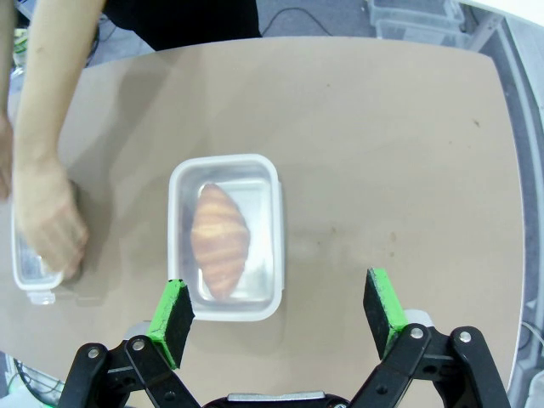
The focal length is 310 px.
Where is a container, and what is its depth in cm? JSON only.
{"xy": [246, 176], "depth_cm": 40.0}
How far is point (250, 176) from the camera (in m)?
0.40
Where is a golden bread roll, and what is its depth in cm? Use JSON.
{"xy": [219, 233], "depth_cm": 36.0}
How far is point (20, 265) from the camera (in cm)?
39.4
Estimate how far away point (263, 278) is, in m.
0.39
